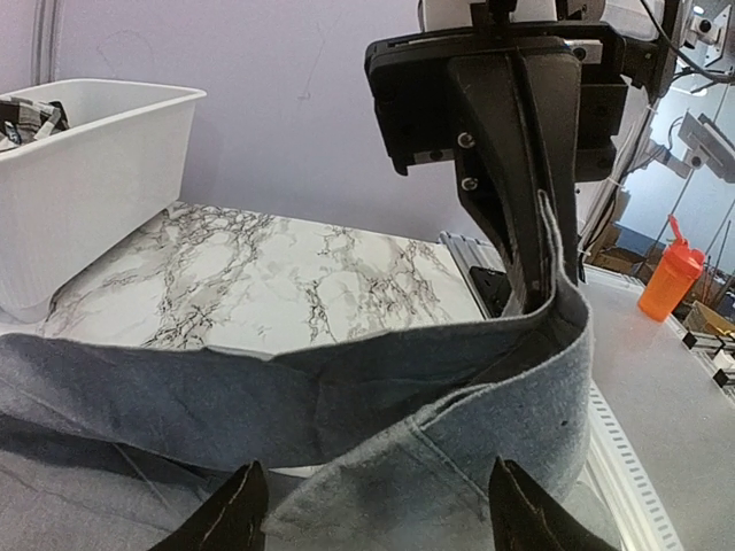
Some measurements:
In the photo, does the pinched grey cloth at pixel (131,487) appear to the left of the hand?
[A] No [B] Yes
[B] Yes
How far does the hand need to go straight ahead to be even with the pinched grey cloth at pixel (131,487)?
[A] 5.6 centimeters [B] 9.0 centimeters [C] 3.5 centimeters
[A] 5.6 centimeters
